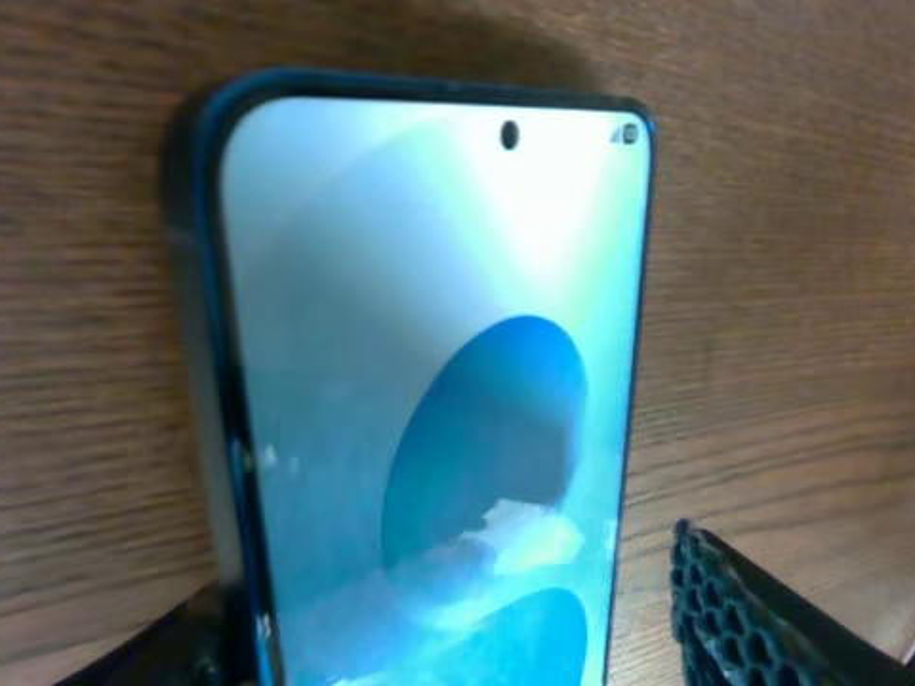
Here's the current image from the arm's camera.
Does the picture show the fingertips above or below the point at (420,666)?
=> above
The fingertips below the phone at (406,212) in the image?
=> yes
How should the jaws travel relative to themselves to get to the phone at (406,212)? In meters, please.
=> left: 0.009 m, then up: 0.054 m, then forward: 0.001 m
